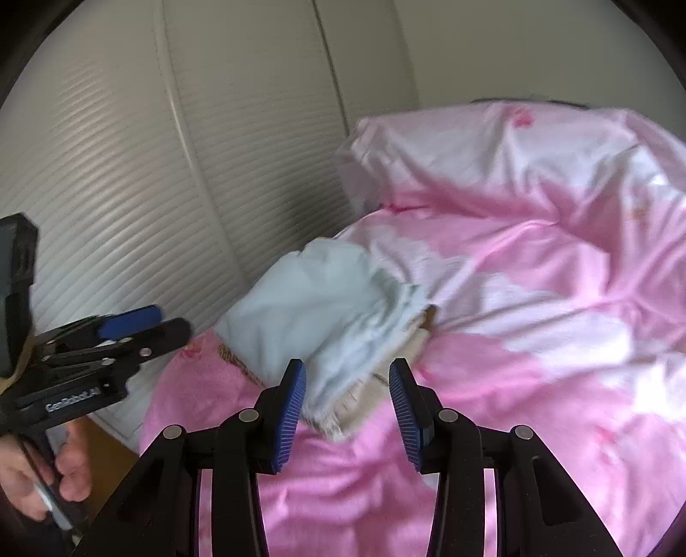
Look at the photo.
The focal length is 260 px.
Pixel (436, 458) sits 0.06 m from the camera.
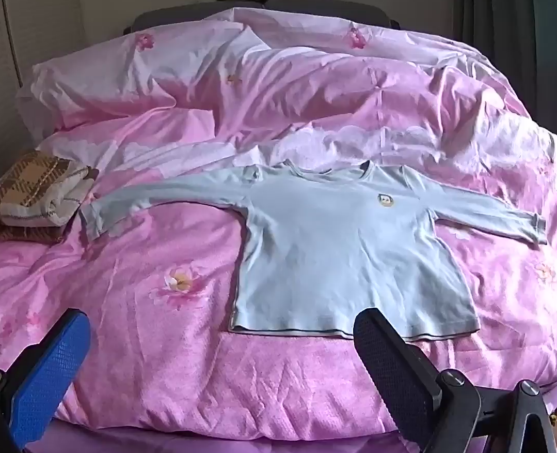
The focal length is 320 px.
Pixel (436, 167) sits 0.60 m from the camera.
